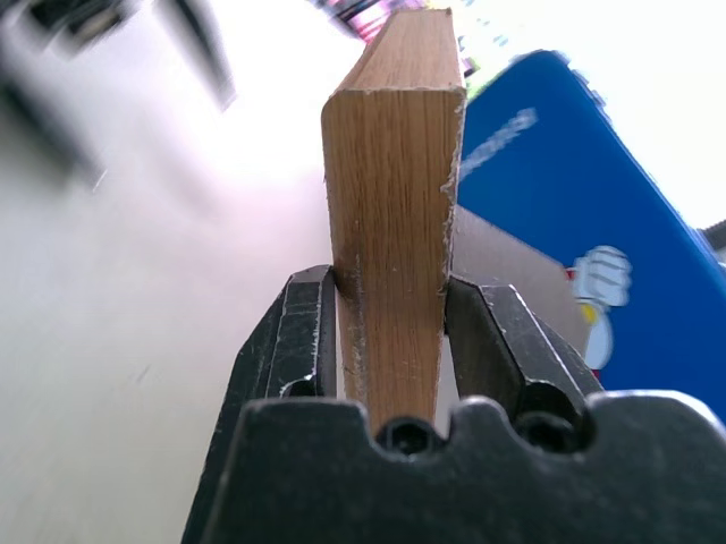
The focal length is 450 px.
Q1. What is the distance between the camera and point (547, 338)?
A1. 7.2 centimetres

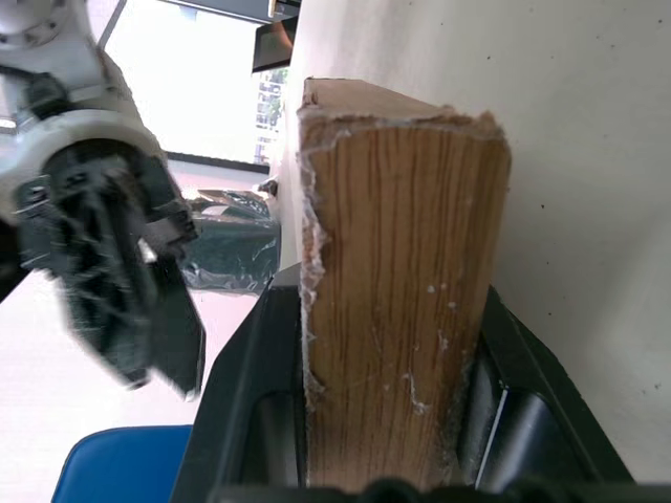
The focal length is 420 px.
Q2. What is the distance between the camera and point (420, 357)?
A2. 6.4 centimetres

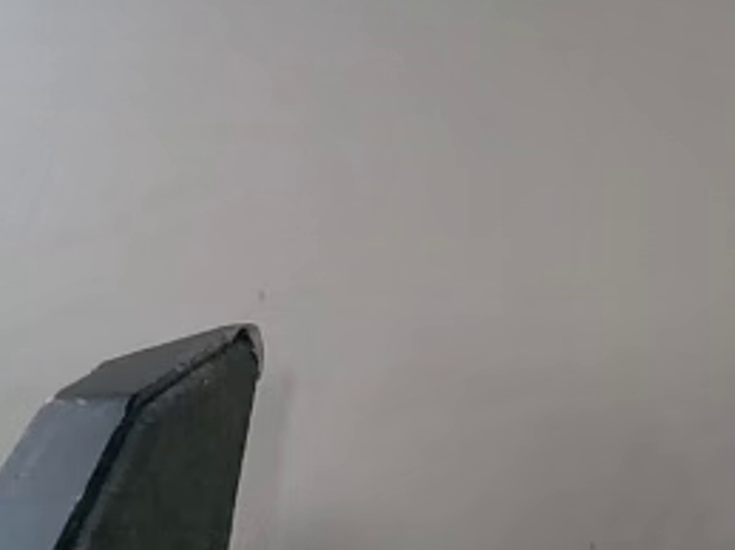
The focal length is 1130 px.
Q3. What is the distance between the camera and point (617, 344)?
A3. 12.2 centimetres

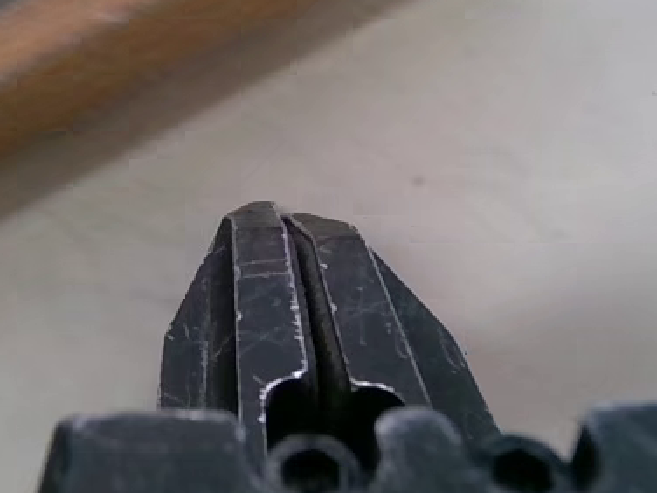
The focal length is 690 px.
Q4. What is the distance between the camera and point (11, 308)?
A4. 10.5 centimetres

